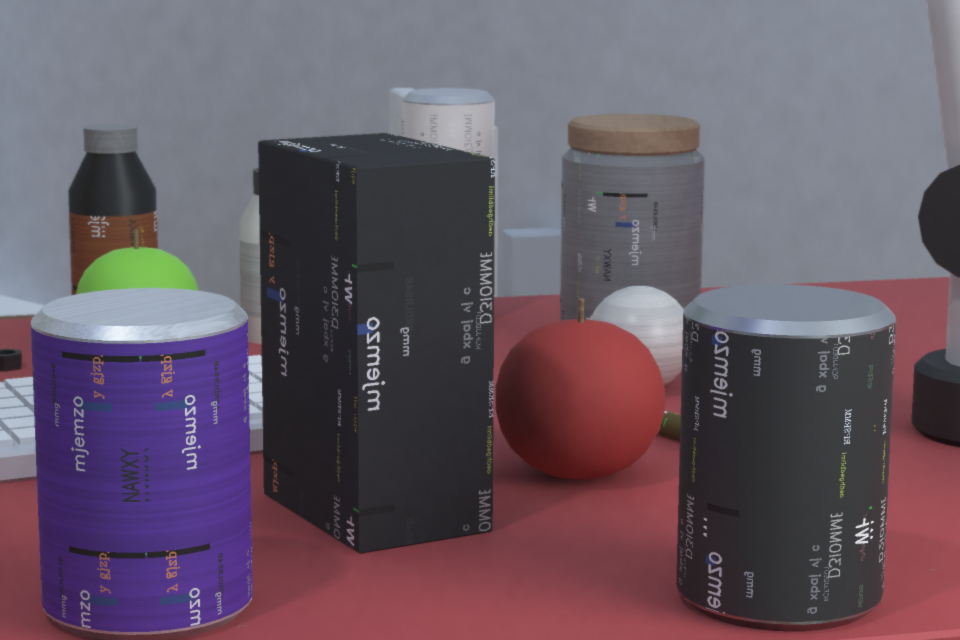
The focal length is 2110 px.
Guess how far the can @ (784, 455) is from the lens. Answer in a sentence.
From the look of it, the can @ (784, 455) is 0.71 meters from the camera.

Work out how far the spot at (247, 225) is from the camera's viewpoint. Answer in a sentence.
From the look of it, the spot at (247, 225) is 1.17 meters from the camera.

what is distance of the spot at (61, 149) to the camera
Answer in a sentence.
Seen from the camera, the spot at (61, 149) lies at a depth of 5.25 meters.

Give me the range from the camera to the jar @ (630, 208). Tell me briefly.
From the lens, the jar @ (630, 208) is about 1.11 meters away.

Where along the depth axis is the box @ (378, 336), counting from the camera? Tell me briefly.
The box @ (378, 336) is at a depth of 0.80 meters.

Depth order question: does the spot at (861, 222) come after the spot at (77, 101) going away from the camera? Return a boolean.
False

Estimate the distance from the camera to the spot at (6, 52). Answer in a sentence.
The camera sees the spot at (6, 52) at a depth of 5.35 meters.

